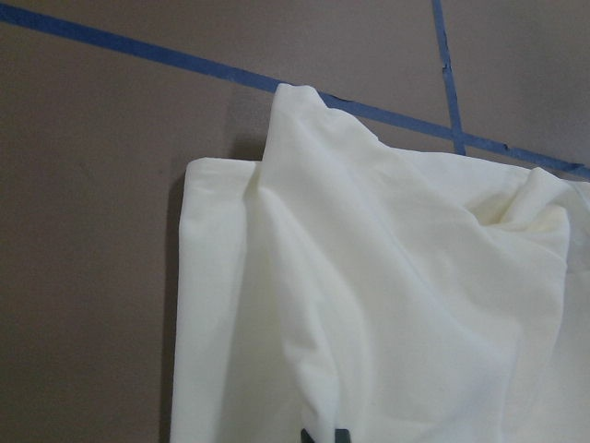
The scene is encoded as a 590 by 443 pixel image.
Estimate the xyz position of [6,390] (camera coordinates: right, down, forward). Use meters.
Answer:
(-0.106, 0.061, 0.156)

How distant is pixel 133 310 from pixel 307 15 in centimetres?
21.1

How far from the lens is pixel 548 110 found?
1.239ft

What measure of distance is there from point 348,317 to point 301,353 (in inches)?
1.42

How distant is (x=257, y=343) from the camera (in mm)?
194

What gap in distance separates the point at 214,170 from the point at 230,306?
0.065m

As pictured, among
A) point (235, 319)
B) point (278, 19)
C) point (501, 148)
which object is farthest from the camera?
point (501, 148)

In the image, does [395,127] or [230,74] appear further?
[395,127]

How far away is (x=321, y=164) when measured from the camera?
20.9cm

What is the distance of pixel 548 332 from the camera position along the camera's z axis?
10.15 inches

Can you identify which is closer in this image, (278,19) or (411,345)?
(411,345)

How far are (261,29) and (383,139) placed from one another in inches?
3.97

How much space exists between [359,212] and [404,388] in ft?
0.277

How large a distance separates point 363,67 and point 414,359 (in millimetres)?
189

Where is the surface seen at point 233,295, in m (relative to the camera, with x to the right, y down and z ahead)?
(-0.028, 0.033, 0.196)

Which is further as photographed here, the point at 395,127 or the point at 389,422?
the point at 395,127

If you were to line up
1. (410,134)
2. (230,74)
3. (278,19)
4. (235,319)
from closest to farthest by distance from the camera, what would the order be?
1. (235,319)
2. (230,74)
3. (278,19)
4. (410,134)

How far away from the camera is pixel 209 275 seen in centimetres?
19.4

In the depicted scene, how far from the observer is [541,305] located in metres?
0.258

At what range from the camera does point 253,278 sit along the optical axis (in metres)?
0.200

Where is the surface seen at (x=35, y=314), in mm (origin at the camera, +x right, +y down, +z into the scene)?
(-101, 35, 166)

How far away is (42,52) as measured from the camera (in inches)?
7.71

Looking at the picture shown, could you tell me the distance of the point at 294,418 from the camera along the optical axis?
19.0 centimetres
